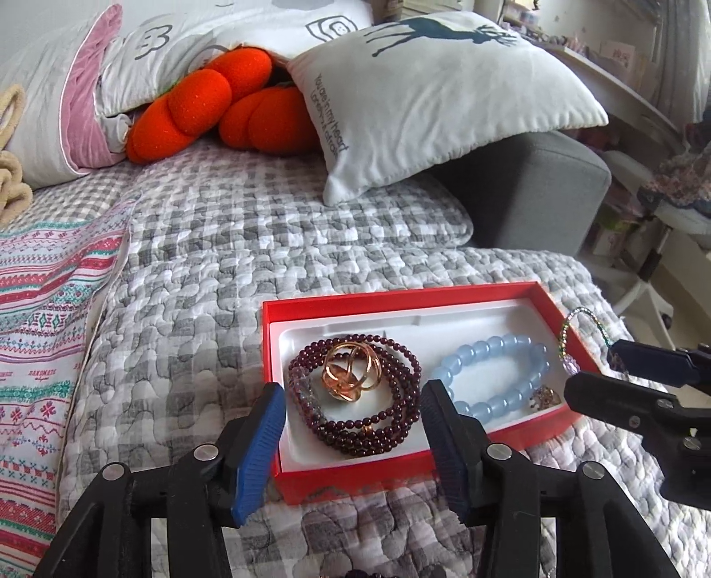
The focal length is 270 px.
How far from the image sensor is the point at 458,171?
439 mm

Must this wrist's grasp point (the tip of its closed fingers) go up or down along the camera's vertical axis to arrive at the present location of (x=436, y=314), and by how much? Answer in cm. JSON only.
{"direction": "up", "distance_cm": 2.6}

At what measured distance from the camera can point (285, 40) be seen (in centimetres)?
51.1

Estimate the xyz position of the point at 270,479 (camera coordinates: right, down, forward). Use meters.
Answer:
(-0.045, 0.096, 0.151)

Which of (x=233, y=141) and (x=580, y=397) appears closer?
(x=580, y=397)

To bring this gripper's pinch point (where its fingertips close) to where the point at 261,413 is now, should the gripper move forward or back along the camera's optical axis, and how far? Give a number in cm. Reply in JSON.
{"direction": "back", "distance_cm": 3.8}

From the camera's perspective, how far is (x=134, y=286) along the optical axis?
0.247 metres

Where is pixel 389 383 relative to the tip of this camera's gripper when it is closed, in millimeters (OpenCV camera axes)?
(17, 8, 34)

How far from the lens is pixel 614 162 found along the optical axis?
0.688 m

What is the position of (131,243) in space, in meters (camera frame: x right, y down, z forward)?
(-0.258, -0.063, 0.309)

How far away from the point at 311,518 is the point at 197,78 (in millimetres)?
650

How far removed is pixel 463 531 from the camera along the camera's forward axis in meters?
0.134

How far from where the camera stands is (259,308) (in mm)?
238

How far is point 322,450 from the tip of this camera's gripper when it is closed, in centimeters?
3.5

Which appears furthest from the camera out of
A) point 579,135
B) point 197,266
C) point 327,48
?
point 579,135

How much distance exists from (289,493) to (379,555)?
0.058 m

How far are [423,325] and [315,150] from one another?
44.7 centimetres

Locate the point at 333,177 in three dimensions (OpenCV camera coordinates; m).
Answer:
(-0.028, -0.146, 0.377)

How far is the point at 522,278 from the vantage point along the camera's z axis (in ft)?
0.984

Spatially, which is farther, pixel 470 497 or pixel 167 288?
pixel 167 288

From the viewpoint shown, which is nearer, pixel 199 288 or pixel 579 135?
pixel 199 288

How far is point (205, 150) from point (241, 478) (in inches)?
25.77

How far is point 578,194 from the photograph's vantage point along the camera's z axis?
34.9 cm

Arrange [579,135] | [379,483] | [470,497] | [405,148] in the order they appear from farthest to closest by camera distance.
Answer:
[579,135]
[405,148]
[379,483]
[470,497]

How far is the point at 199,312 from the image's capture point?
8.97 inches

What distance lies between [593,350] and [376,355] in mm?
216

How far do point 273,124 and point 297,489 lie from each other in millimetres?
516
